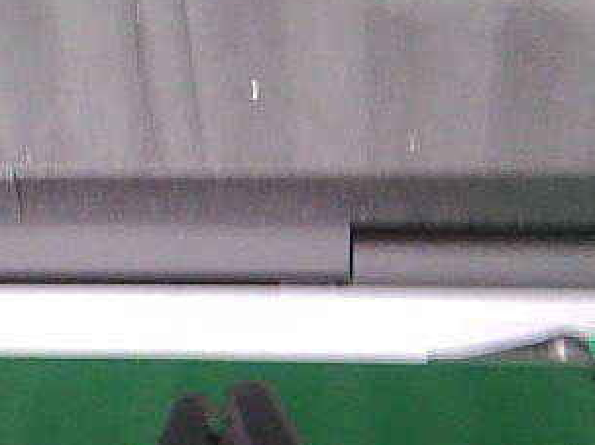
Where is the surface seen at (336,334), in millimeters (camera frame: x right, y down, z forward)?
(24, 71, 617)

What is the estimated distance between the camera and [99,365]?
47.0 centimetres

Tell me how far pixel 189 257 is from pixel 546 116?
27.1 cm

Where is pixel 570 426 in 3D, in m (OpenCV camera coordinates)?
(0.116, 0.088, 0.432)

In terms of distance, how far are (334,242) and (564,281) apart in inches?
6.08

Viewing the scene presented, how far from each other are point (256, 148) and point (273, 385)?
9.35 inches

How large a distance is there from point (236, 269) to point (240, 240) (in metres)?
0.025

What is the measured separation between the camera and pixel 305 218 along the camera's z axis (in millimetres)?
631

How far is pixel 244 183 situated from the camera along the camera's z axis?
2.036ft

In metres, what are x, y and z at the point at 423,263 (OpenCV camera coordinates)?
(0.084, 0.028, 0.661)

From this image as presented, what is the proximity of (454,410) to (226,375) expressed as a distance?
106 millimetres

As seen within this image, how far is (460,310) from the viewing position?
64.4 centimetres

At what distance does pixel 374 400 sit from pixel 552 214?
0.234 meters

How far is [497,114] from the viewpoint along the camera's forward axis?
706 mm

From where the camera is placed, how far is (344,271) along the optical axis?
666 millimetres

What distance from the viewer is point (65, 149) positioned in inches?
25.83

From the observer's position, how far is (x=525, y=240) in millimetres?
656

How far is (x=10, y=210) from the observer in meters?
0.632
